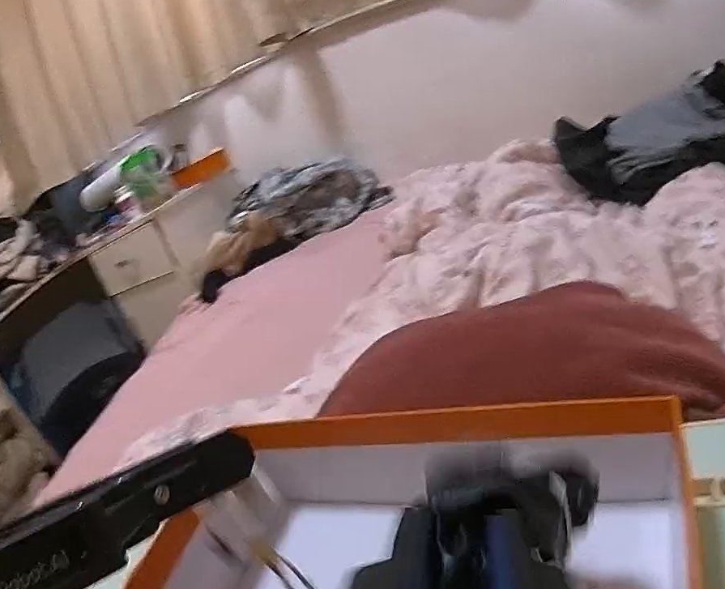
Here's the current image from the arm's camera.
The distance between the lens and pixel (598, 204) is 89.6 centimeters.
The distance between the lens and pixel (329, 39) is 132.6 centimeters.
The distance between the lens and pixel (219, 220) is 156.9 centimeters.
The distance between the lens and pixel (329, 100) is 142.0 centimeters.
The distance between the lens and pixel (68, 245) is 176.1 centimeters.
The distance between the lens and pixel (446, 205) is 99.0 centimeters.
